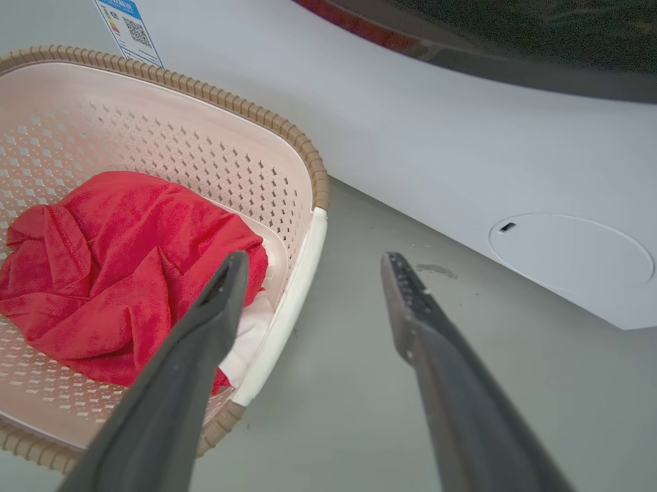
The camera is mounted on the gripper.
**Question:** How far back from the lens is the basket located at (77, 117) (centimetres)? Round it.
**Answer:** about 33 centimetres

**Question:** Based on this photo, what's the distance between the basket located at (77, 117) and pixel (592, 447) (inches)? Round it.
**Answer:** about 25 inches

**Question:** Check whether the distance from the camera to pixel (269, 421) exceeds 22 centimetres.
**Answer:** yep

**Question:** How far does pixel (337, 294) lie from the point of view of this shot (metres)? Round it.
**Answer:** about 0.39 metres

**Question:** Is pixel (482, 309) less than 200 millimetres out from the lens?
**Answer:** nope

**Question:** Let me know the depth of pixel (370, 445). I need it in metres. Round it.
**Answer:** about 0.34 metres

